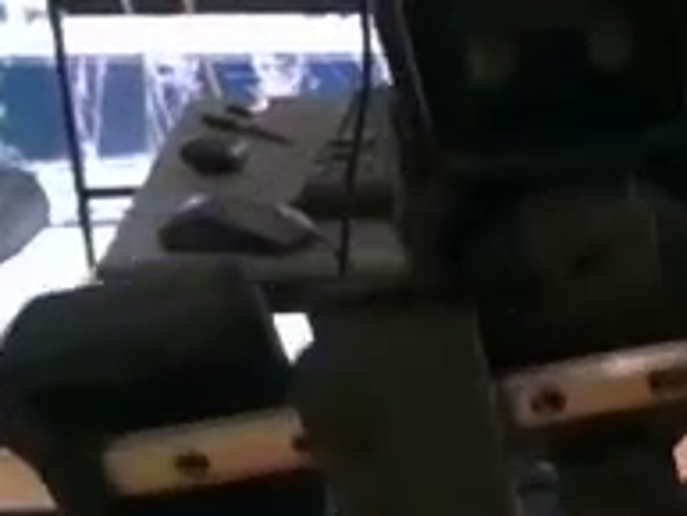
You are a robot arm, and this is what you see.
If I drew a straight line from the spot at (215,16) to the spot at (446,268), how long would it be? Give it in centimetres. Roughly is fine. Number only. 331
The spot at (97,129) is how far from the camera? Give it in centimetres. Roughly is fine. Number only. 363
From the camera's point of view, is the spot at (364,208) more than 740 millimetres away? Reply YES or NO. YES.
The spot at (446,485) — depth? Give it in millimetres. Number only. 176
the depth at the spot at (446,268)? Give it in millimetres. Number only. 194
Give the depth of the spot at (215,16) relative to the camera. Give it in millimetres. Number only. 3425
